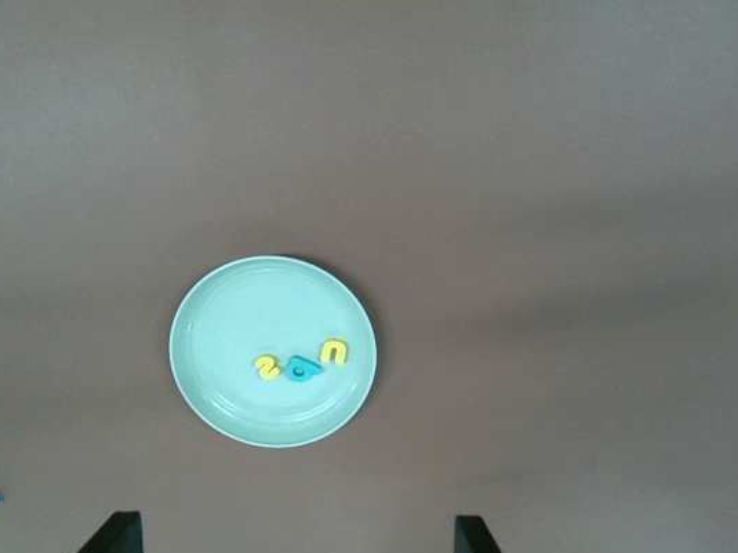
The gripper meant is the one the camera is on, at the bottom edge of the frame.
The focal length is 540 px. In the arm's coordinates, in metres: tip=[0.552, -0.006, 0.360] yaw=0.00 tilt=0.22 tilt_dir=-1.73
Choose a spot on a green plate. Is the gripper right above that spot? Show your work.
Green plate: at (225, 374)
Going straight down, the gripper lands at: (334, 278)
Offset right in the picture ≈ -0.113 m
Offset up in the picture ≈ -0.104 m
Picture right, in the arm's axes = (cos(yaw), sin(yaw)) = (cos(0.00), sin(0.00)) = (1.000, 0.000)
Picture up, in the arm's axes = (-sin(yaw), cos(yaw)) = (0.000, 1.000)
Move = offset right · picture right + offset up · picture up = -0.113 · (1.000, 0.000) + (-0.104) · (0.000, 1.000) = (-0.113, -0.104) m
New position = tip + move = (0.552, -0.006) + (-0.113, -0.104) = (0.439, -0.110) m
Distance to move = √((-0.113)² + (-0.104)²) = 0.154 m
Lined up (within 0.02 m)? 0.154 ≥ 0.02, so no
